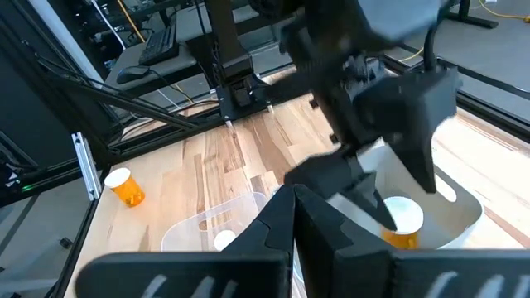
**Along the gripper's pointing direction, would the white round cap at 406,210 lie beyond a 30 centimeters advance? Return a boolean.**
false

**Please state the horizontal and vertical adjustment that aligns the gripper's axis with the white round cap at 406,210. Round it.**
right: 13 centimeters and down: 11 centimeters

